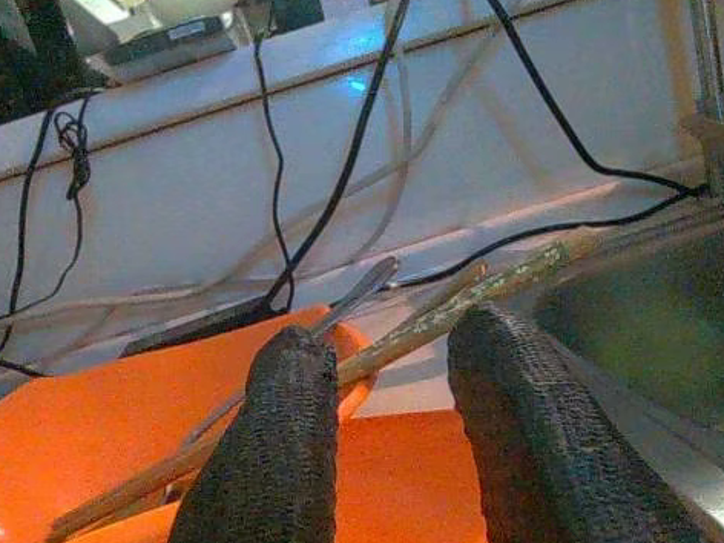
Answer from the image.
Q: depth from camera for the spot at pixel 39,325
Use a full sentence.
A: The distance between the lens and the spot at pixel 39,325 is 552 mm.
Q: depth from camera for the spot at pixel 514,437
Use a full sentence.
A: The distance between the lens and the spot at pixel 514,437 is 72 mm.
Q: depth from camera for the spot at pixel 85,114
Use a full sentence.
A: The distance between the lens and the spot at pixel 85,114 is 520 mm.
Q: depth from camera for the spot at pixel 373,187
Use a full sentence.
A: The distance between the lens and the spot at pixel 373,187 is 554 mm.
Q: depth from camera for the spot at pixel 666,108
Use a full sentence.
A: The distance between the lens and the spot at pixel 666,108 is 568 mm.
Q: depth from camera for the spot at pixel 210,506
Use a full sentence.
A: The distance between the lens and the spot at pixel 210,506 is 63 mm.
